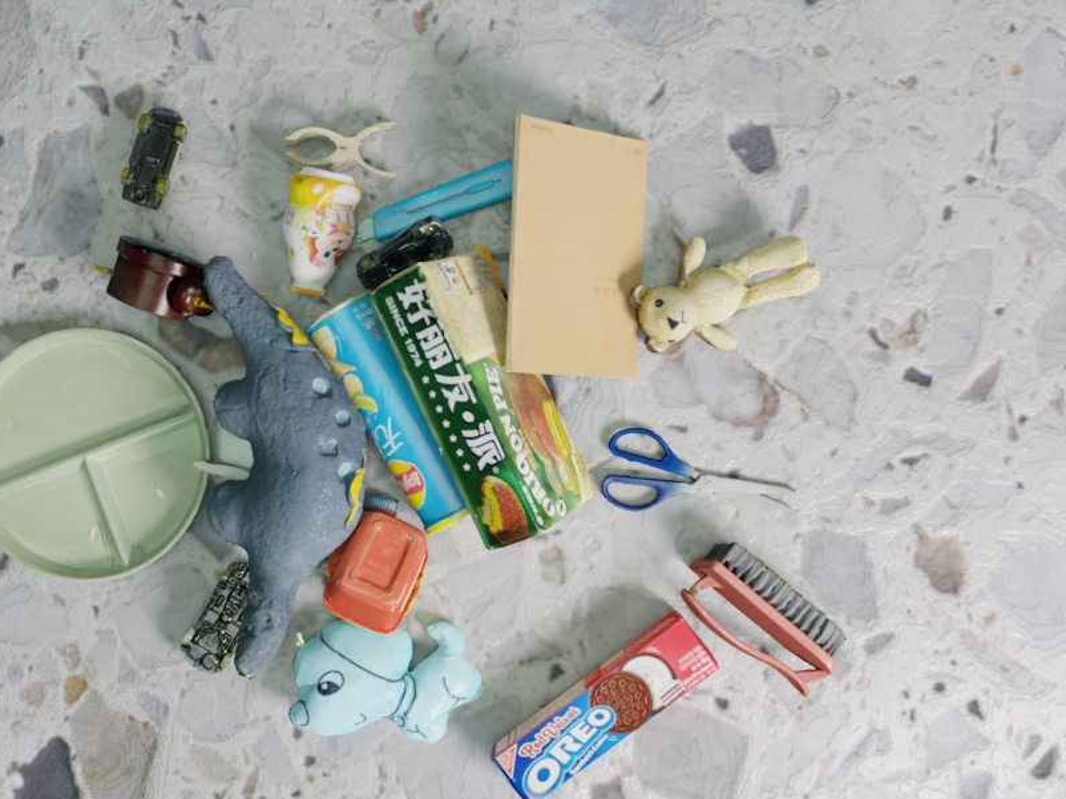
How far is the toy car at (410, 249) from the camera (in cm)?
107.5
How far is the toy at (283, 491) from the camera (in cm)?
102.9
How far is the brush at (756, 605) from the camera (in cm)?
104.8
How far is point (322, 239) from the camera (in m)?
1.04
